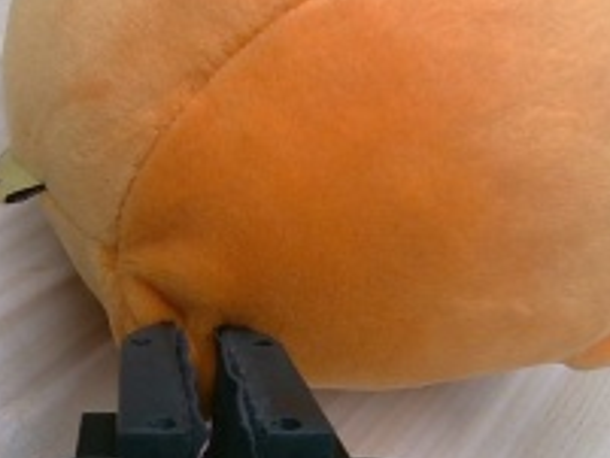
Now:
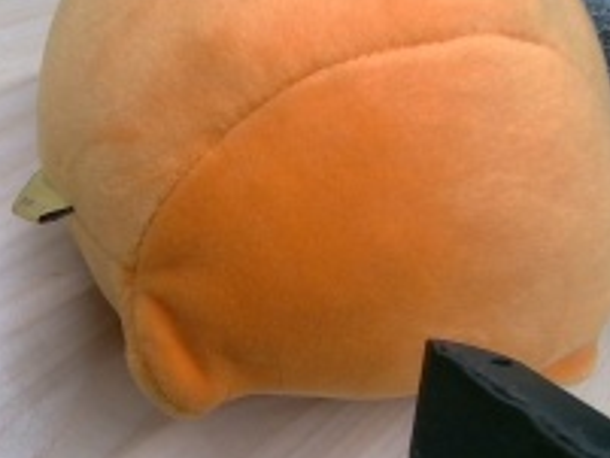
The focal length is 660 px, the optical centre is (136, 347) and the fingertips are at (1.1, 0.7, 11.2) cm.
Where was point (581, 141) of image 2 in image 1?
out of view
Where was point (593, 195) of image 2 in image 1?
out of view
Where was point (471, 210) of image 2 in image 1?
[509, 154]
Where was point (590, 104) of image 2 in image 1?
out of view
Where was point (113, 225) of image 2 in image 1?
[89, 199]
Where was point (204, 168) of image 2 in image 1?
[188, 119]
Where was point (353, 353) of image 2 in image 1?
[372, 334]
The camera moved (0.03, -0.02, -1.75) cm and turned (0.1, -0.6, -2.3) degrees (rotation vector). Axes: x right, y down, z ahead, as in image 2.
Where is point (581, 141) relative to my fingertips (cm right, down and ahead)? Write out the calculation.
Same point in image 1: out of view, so can't triangulate
Depth by eye ≈ 11.2 cm
Right of the camera = (x - centre x) × depth / focal length = (581 - 136) × 11.2 / 660 = 7.6 cm
Down from the camera = (y - centre y) × depth / focal length = (141 - 347) × 11.2 / 660 = -3.5 cm
Offset = (right, down, depth) - fingertips = (7.6, -3.5, 11.2) - (1.1, 0.7, 11.2) = (6.5, -4.2, 0.0) cm
Between the fingers? no
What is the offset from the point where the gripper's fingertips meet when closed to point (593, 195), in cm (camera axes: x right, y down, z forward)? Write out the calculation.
Same point in image 1: out of view, so can't triangulate
Depth by eye ≈ 11.6 cm
Right of the camera = (x - centre x) × depth / focal length = (593 - 136) × 11.6 / 660 = 8.0 cm
Down from the camera = (y - centre y) × depth / focal length = (195 - 347) × 11.6 / 660 = -2.7 cm
Offset = (right, down, depth) - fingertips = (8.0, -2.7, 11.6) - (1.1, 0.7, 11.2) = (6.9, -3.4, 0.4) cm
Between the fingers? no
